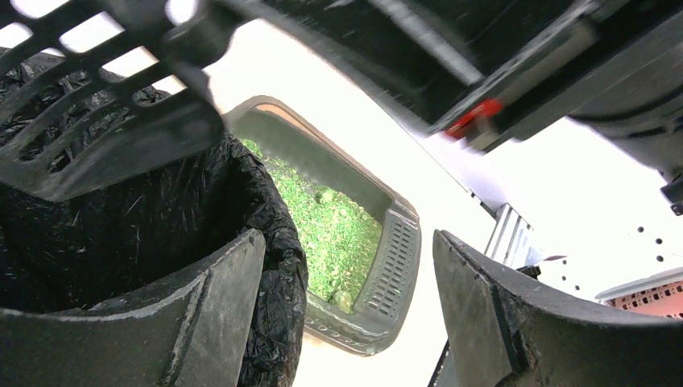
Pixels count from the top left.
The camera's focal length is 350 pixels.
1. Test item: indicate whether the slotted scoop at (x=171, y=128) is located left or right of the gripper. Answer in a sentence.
The lateral correction needed for the slotted scoop at (x=171, y=128) is to the left.
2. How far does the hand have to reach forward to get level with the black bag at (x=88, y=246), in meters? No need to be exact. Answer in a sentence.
For the fingertips to be even with the black bag at (x=88, y=246), the arm must advance 0.03 meters.
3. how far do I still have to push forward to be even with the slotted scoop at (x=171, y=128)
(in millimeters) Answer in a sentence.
Depth-wise, along the approach, the slotted scoop at (x=171, y=128) lies in front of the fingers by 37 millimeters.
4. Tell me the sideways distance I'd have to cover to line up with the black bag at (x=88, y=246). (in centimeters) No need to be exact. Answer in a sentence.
The arm's lateral step to align the jaws with the black bag at (x=88, y=246) is 16 centimeters to the left.
